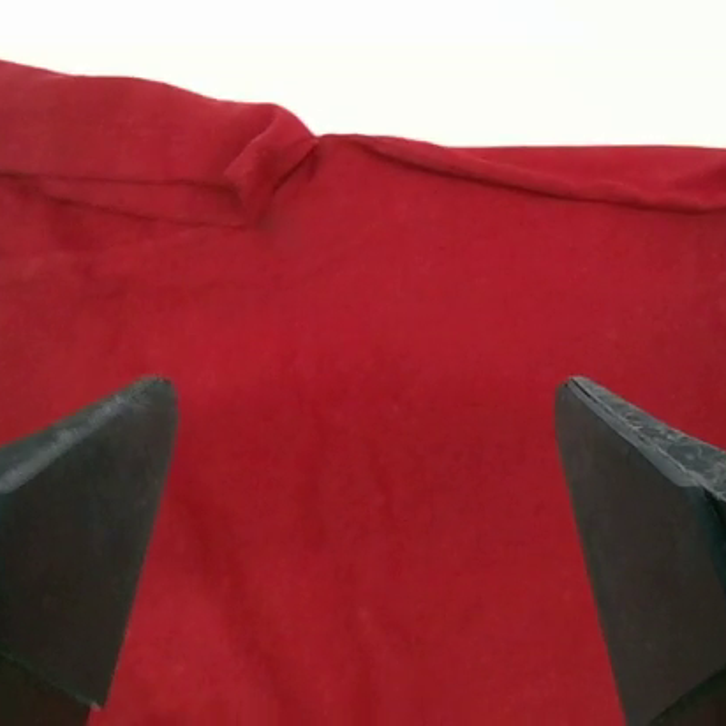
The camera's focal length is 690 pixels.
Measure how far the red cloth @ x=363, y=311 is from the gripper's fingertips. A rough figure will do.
Around 0.19m.
